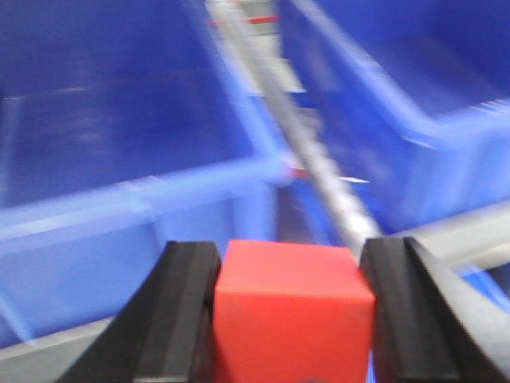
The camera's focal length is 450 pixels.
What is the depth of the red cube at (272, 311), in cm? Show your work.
Actual span ≈ 3.3 cm
Edge pixels: (214, 311), (373, 311)
Span in the image = 373 - 214 = 159 px
Depth = focal length × actual span / span in the image = 450 × 3.3 / 159 = 9.3 cm
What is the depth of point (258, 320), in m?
0.097
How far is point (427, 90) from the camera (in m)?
0.783
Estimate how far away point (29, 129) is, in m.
0.695
